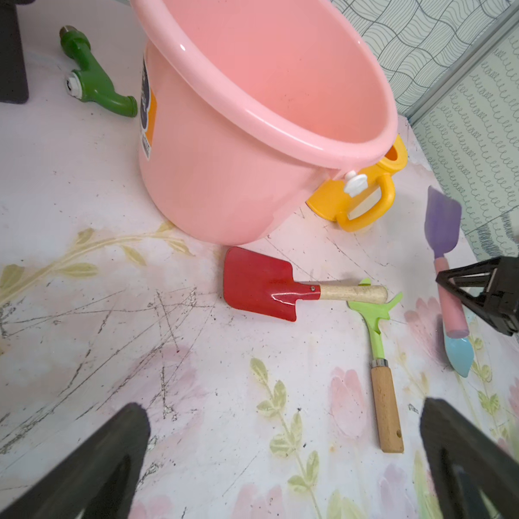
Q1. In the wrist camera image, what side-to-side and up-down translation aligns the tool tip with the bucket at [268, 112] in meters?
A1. 0.009 to the left, 0.080 up

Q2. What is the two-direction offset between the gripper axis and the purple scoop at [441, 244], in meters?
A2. 0.228 to the right, 0.092 down

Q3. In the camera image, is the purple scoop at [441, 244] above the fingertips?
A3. yes

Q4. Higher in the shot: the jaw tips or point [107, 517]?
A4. the jaw tips

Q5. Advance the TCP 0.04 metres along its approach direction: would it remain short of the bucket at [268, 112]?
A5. yes

